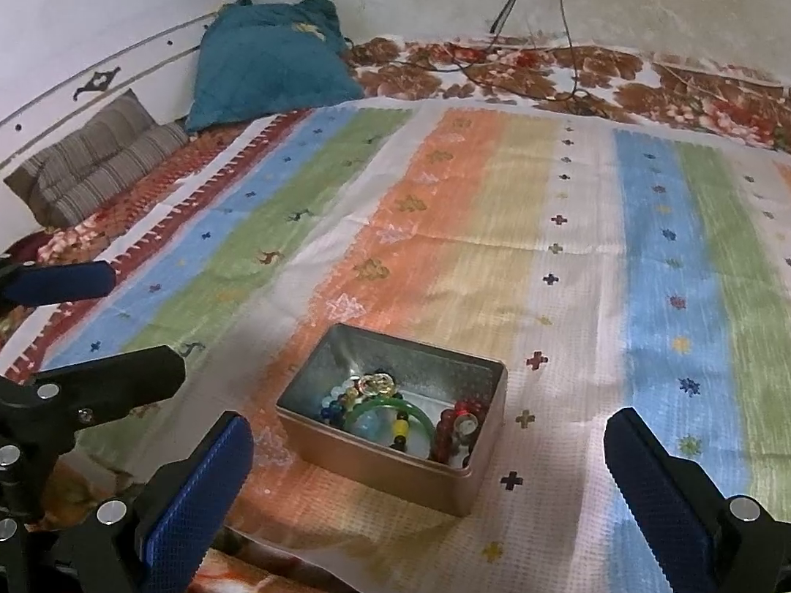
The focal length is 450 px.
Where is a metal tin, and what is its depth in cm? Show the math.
Pixel: (443, 374)
Edges: (366, 485), (413, 341)
Size in the image = sqrt((413 - 366)^2 + (485 - 341)^2) = 151 px
Physical size: about 11.1 cm
Depth = focal length * physical size / size in the image = 450 * 11.1 / 151 = 33.1 cm
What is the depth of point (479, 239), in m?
0.519
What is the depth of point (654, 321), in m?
0.404
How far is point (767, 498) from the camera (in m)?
0.253
